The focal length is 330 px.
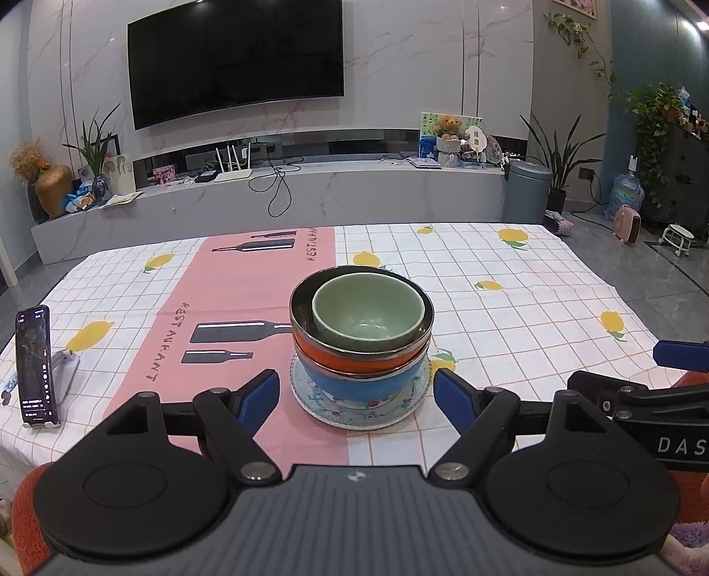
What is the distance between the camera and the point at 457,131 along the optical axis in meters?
1.641

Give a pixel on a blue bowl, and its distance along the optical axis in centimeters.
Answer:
[359,387], 26.6 centimeters

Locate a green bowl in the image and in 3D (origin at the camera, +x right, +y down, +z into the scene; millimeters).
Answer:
[367, 316], at (11, 19, 317)

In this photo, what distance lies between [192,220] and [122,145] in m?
0.788

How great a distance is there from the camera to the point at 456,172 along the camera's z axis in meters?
1.625

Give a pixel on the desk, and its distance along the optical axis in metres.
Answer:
[510,310], 0.472 metres

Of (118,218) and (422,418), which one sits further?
(118,218)

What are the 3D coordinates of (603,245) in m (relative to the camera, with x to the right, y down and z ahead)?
(1.533, -0.311, 1.605)

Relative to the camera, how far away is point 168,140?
1.587 meters

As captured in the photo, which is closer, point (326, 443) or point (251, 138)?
point (326, 443)

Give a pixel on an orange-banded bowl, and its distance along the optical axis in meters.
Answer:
(355, 361), 0.251 meters

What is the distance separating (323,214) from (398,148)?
0.623 meters

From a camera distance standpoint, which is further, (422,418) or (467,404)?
(422,418)

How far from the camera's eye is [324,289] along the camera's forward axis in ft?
1.016

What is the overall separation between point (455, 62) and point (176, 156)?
1.742 meters

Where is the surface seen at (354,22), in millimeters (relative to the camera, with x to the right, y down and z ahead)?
(-3, -1466, 1325)

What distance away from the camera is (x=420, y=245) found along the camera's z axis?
0.651m

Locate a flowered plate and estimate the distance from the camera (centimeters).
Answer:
[310, 399], 31.7 centimeters

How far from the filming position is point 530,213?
1544mm

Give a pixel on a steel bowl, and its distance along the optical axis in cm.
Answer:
(298, 310), 28.5 cm

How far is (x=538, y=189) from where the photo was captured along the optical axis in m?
1.453

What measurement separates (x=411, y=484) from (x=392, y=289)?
0.866 ft

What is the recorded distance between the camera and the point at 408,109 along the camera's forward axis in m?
1.649
